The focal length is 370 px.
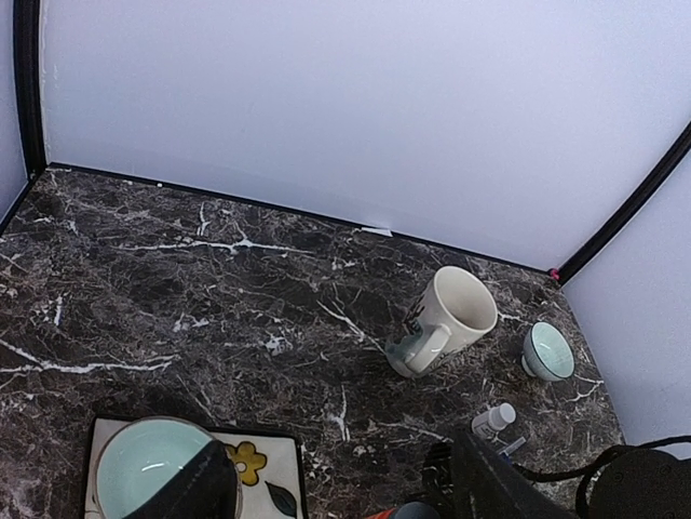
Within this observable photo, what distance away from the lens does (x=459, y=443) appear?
8.5 centimetres

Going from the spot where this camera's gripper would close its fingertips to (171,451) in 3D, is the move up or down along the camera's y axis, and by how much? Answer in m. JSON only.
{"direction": "down", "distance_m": 0.107}

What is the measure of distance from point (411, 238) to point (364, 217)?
10.7 cm

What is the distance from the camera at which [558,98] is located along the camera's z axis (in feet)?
1.675

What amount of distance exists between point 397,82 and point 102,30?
0.429 m

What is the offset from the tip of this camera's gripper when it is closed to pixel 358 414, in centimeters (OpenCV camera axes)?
(2.4, 12.6, 31.8)

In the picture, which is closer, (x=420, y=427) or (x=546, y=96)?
(x=420, y=427)

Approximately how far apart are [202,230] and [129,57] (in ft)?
0.903

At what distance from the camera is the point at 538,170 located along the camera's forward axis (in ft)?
2.043

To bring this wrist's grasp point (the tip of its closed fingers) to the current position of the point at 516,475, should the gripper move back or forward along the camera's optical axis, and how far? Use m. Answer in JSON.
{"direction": "back", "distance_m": 0.028}

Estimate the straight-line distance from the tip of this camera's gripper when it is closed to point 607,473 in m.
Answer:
0.157

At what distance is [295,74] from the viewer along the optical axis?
46.5 cm

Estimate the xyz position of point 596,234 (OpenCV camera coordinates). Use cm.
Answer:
(65.6, -6.8, 77.5)

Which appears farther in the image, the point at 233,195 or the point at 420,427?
the point at 233,195

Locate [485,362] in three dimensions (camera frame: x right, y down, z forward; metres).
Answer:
(0.237, 0.162, 0.544)

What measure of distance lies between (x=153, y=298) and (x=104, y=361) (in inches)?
3.96

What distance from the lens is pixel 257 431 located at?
0.335m

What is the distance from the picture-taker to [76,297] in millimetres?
360

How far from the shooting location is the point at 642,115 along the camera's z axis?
0.526 metres

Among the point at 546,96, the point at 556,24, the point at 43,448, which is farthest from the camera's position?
the point at 546,96

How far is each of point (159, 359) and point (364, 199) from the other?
42.8 centimetres

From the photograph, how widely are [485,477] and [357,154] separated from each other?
0.551 meters

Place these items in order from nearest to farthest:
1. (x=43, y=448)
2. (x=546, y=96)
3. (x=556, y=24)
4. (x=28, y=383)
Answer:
1. (x=43, y=448)
2. (x=28, y=383)
3. (x=556, y=24)
4. (x=546, y=96)

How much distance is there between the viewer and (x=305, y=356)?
0.438m

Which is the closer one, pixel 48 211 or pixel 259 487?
pixel 259 487

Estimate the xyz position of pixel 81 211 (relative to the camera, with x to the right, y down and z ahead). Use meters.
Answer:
(-0.362, -0.070, 0.438)

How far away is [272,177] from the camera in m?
0.591
